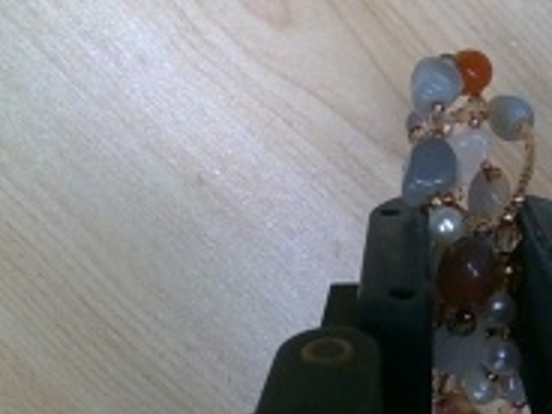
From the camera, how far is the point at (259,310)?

0.156 meters

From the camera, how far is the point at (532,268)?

0.086 meters

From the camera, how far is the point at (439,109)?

0.099 meters

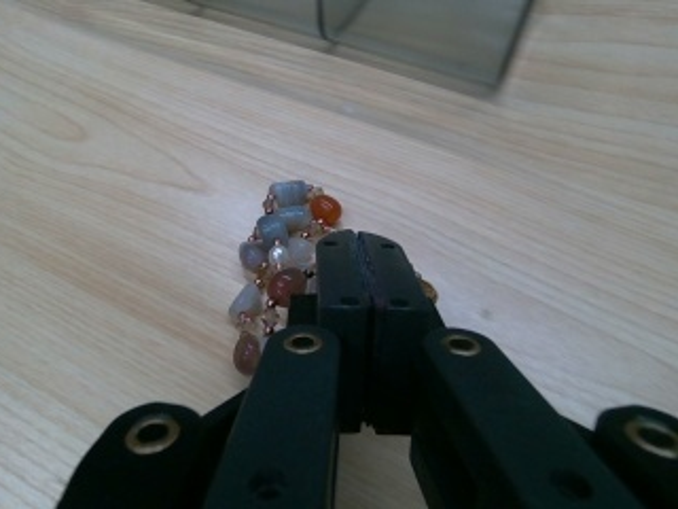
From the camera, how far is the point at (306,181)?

0.135 meters

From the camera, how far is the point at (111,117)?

0.149 meters

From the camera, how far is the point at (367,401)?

0.079 meters

